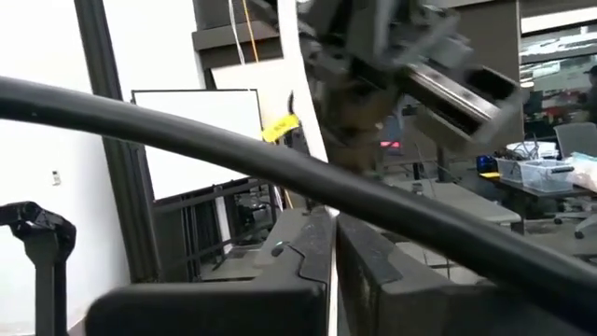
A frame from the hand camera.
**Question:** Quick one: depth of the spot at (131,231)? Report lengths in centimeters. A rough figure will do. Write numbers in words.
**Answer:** fifty-three centimetres

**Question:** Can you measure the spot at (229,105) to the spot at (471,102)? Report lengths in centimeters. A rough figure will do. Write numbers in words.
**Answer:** two hundred ninety-seven centimetres

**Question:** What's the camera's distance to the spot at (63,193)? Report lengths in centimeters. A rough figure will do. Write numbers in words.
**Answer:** two hundred forty centimetres

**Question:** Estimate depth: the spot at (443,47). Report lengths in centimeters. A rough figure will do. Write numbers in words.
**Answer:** eighteen centimetres

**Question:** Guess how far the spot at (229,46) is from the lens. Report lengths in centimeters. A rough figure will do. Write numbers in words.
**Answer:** three hundred sixteen centimetres

